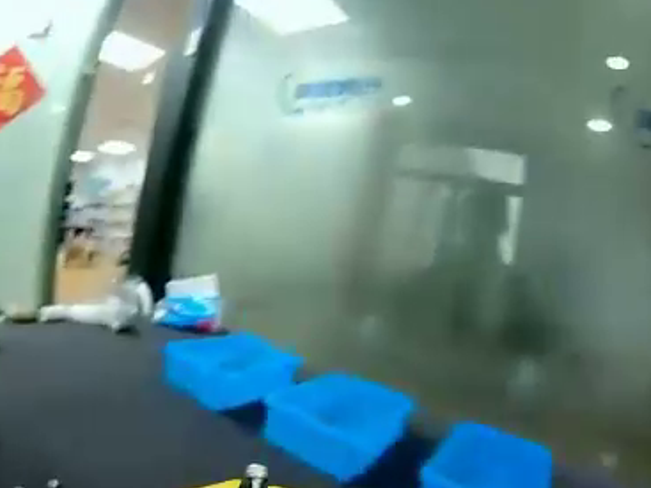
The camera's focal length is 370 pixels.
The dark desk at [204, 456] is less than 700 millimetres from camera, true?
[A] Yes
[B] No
A
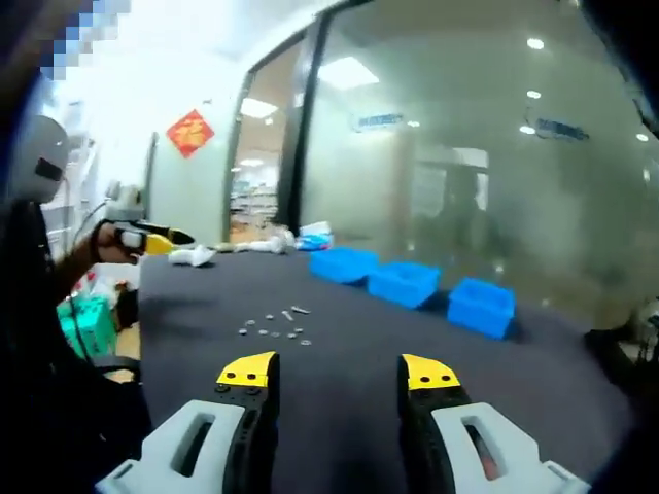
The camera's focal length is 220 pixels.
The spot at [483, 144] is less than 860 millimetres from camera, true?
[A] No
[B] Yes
B
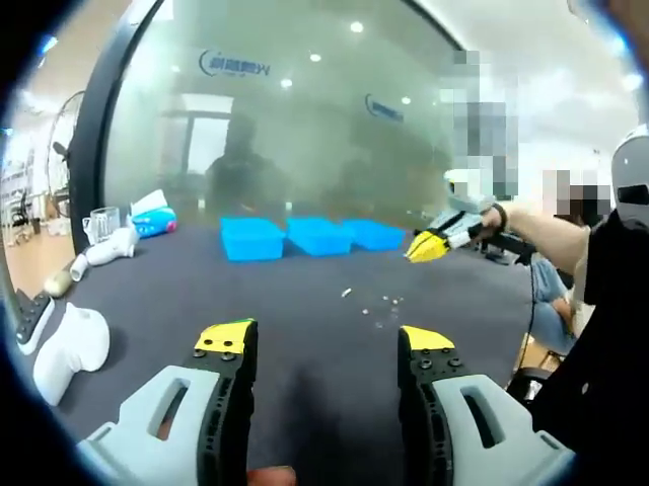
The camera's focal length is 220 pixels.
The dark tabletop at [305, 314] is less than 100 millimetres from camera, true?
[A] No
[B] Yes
A
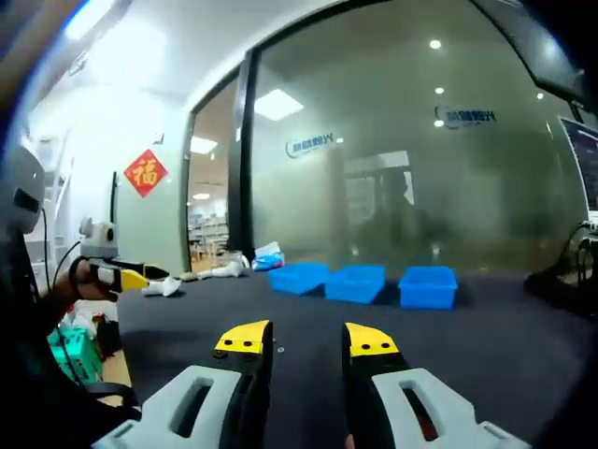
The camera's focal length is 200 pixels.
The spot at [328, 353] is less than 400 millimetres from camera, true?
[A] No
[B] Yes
B
